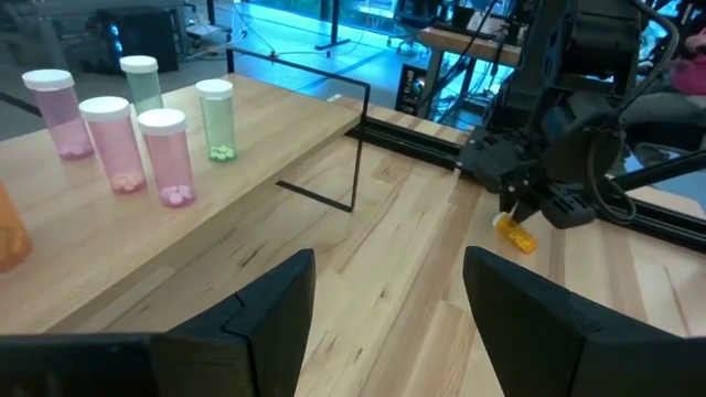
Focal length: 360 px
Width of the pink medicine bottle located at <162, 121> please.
0.023 metres
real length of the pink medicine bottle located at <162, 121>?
0.064 metres
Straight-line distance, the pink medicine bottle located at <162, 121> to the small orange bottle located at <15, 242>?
0.098 metres
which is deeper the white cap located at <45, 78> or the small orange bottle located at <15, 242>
the white cap
